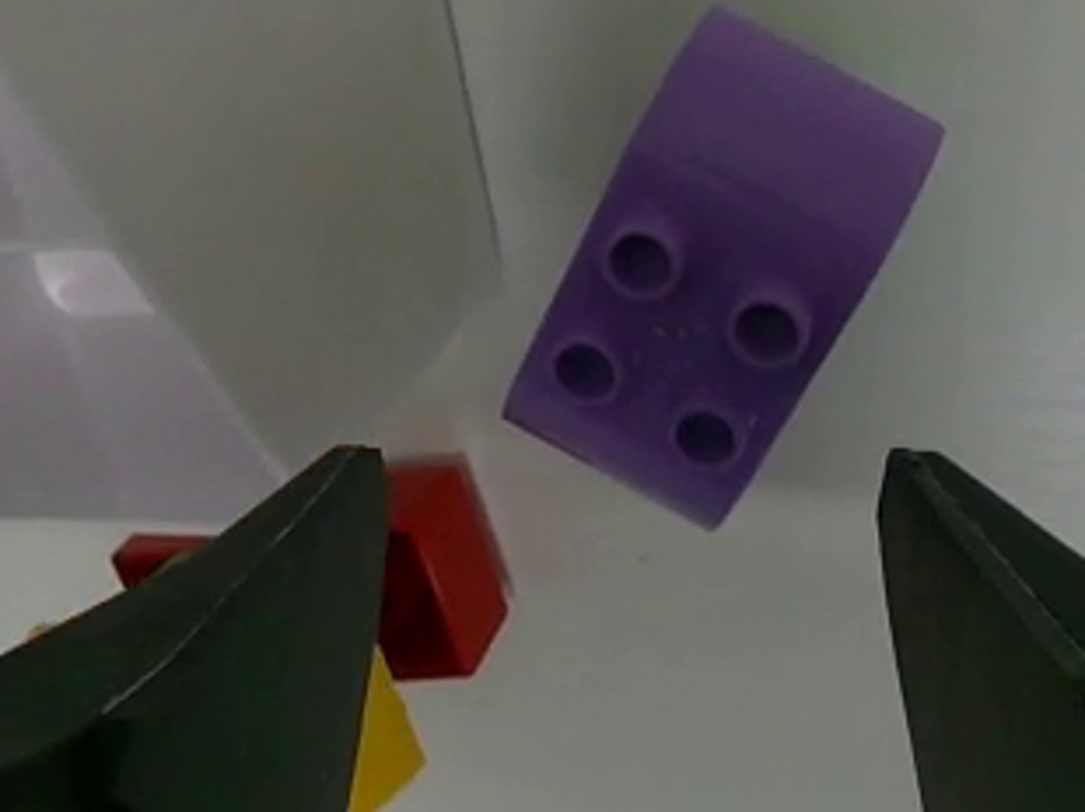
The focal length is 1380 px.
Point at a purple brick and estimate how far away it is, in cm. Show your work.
Pixel: (764, 183)
Opposite edges: (610, 475), (828, 67)
Size in pixels = sqrt((828 - 610)^2 + (475 - 67)^2) = 463 px
Physical size: about 5.6 cm
Depth = focal length * physical size / size in pixels = 1380 * 5.6 / 463 = 16.7 cm
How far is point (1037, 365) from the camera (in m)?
0.212
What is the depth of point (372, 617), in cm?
13.8
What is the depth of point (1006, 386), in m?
0.215
